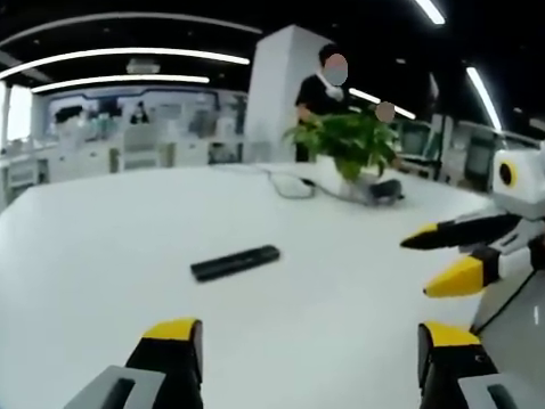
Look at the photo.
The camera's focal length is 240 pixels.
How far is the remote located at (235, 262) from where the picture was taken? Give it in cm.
Roughly 36.7 cm.
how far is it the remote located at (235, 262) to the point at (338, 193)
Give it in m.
Roughly 0.543 m.
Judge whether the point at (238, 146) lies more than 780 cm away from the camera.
No.
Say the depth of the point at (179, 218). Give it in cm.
Roughly 53.8 cm.
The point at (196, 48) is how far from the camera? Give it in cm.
Roughly 368.0 cm.
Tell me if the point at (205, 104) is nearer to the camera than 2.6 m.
No.
